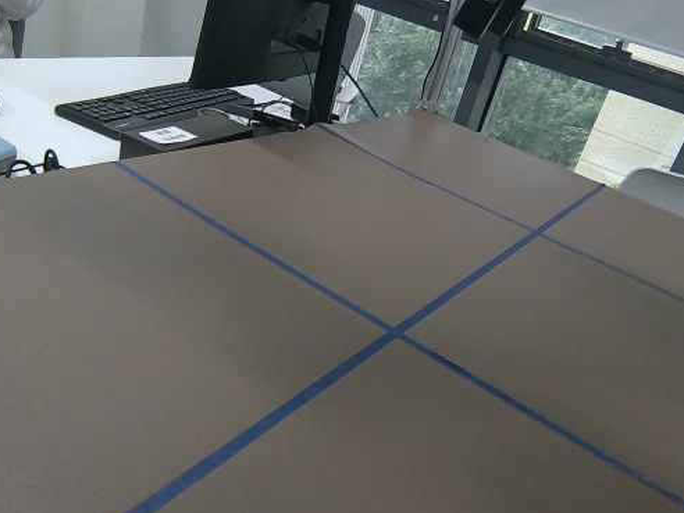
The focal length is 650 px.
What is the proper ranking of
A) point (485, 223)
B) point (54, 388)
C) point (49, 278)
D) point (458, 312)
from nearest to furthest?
point (54, 388)
point (49, 278)
point (458, 312)
point (485, 223)

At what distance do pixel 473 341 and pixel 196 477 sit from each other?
11.99 inches

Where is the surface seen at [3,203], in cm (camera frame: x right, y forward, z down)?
(-31.8, 60.3, -5.0)

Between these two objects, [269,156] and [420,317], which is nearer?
[420,317]

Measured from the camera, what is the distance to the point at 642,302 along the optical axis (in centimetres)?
77.6

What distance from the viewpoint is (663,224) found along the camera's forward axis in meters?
1.07

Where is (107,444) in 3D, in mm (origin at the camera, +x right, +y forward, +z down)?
(-141, 390, 113)

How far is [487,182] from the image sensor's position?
1.03m

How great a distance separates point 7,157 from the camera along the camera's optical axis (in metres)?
0.88

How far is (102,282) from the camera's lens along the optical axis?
0.53 metres

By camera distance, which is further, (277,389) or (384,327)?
(384,327)

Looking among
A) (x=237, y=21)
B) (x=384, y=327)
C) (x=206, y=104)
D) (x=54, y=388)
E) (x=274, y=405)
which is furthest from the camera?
(x=206, y=104)

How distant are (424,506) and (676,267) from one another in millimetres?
664

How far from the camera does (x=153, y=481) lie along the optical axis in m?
0.37

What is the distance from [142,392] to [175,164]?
16.37 inches

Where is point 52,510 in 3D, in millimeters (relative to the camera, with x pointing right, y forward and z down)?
(-154, 342, 135)

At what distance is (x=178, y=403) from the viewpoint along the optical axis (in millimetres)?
434

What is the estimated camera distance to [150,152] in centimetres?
92.2

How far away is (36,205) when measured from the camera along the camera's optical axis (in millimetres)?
616

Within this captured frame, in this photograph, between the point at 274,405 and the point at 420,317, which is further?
the point at 420,317

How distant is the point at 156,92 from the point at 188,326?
94.1cm

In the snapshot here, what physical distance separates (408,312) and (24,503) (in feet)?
1.21

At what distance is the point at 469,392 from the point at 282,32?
775 mm
